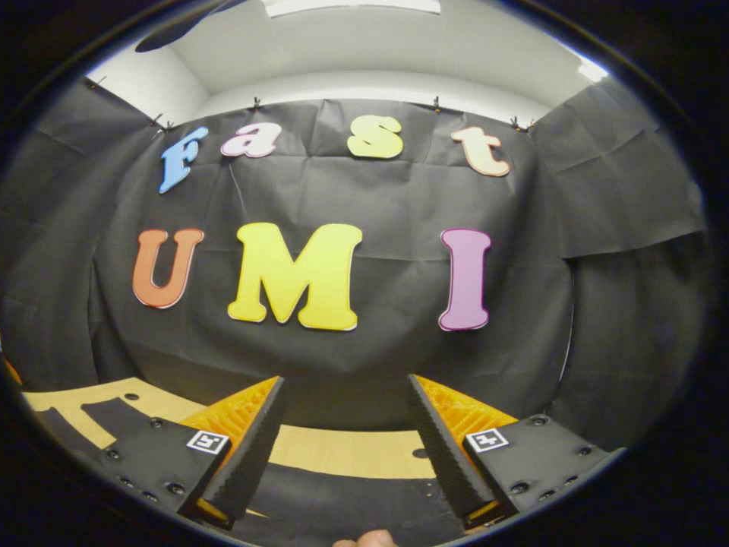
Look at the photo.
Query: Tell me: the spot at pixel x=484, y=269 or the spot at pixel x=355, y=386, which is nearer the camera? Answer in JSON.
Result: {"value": "spot at pixel x=355, y=386"}
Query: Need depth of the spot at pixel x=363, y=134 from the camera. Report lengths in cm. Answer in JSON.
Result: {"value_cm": 88.1}
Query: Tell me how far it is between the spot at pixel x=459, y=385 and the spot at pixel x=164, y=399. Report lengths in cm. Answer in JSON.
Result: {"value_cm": 100.0}
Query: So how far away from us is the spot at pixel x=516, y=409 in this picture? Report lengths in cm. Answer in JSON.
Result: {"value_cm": 59.1}
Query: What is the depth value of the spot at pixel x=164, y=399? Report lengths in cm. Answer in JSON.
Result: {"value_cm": 52.1}
